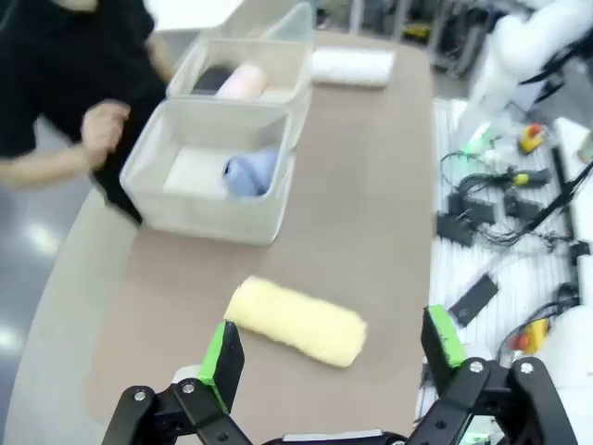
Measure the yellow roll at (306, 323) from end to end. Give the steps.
True size ≈ 21.7 cm
Endpoints: (234, 294), (362, 346)
Size in pixels = √((362 − 234)² + (346 − 294)²) = 138 px
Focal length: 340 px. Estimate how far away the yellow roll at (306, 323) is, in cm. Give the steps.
Distance = focal length × true size ÷ size in pixels = 340 × 21.7 ÷ 138 = 53.5 cm
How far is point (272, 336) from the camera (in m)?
0.516
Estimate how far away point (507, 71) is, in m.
0.675
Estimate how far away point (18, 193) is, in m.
1.796
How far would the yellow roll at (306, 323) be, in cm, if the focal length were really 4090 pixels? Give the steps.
Distance = focal length × true size ÷ size in pixels = 4090 × 21.7 ÷ 138 = 643.1 cm
